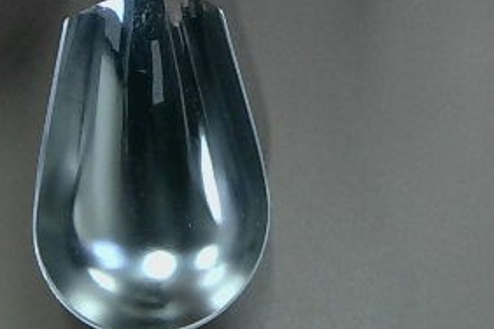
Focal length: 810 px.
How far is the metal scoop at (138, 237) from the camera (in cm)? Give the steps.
Physical span ≈ 9.6 cm
Edge pixels: (35, 237), (265, 237)
Span in the image = 265 - 35 = 230 px
Depth = focal length * physical span / span in the image = 810 * 9.6 / 230 = 33.8 cm
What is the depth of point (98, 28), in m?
0.362
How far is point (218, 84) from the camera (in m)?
0.362
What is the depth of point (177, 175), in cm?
35.4
